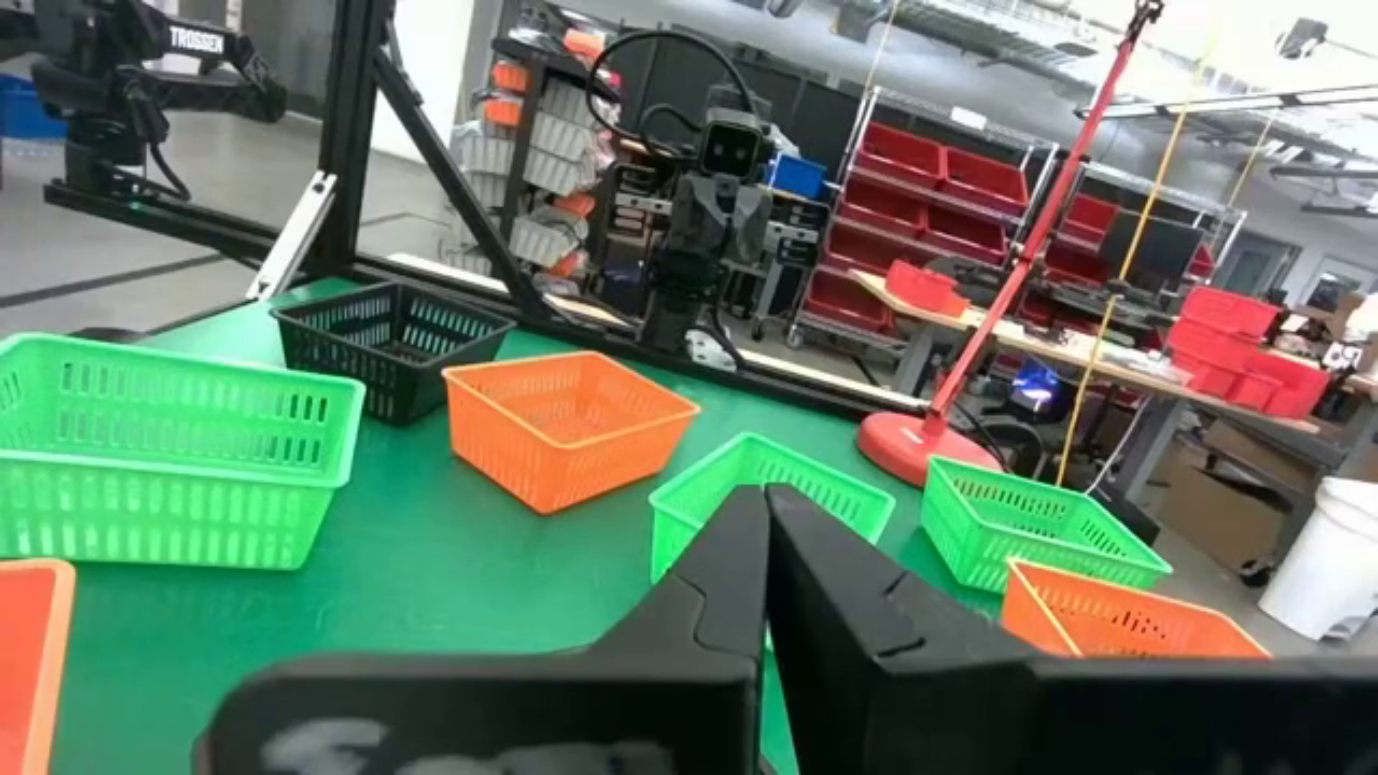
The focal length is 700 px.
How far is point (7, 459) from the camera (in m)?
0.249
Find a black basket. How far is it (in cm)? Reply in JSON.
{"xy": [390, 332], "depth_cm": 57.2}
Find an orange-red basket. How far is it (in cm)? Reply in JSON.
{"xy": [556, 455], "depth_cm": 39.6}
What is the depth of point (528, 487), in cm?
41.5
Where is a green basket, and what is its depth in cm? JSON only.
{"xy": [160, 483], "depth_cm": 27.0}
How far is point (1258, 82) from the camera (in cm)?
347.7
